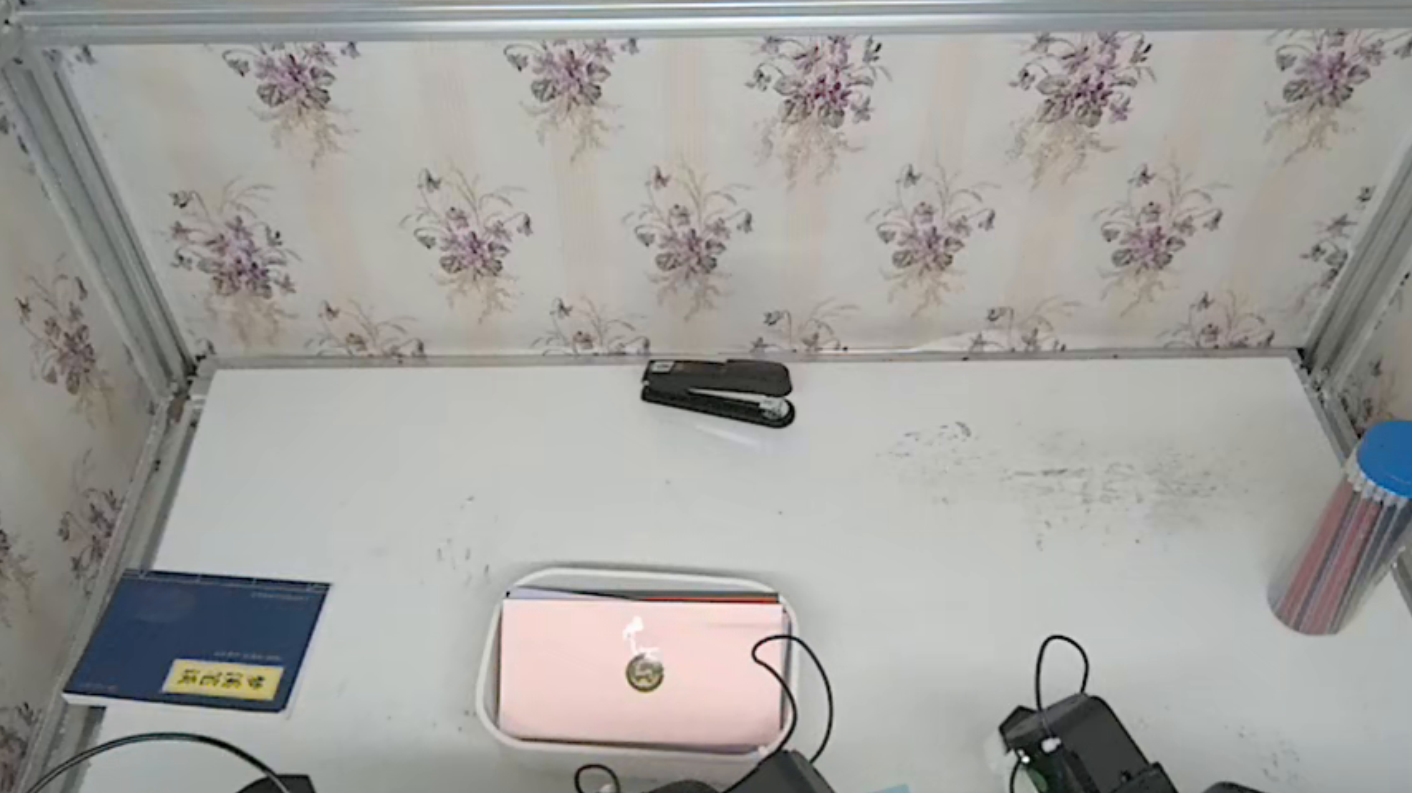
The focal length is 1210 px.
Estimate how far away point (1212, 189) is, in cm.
114.7
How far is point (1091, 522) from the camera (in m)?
1.110
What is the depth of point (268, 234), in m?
1.154
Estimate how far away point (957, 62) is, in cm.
103.5
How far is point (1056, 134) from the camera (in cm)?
109.8
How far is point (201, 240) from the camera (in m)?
1.152
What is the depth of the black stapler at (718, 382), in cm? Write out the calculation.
Endpoints: (643, 367), (793, 396)
Physical span ≈ 15.0 cm
Span in the image = √((793 - 643)² + (396 - 367)²) = 153 px
Distance from the camera = focal length × physical span / span in the image = 1210 × 15.0 / 153 = 118.6 cm
